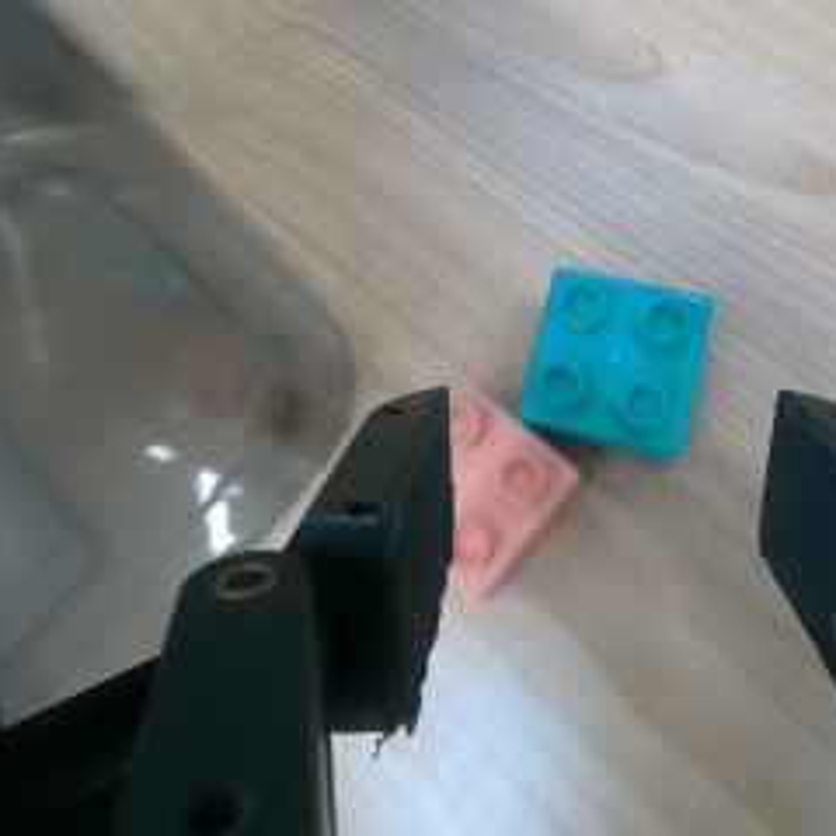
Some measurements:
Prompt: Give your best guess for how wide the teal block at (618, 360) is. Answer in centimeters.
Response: 3.1 cm

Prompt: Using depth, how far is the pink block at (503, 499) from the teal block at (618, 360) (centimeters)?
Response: 3.4 cm

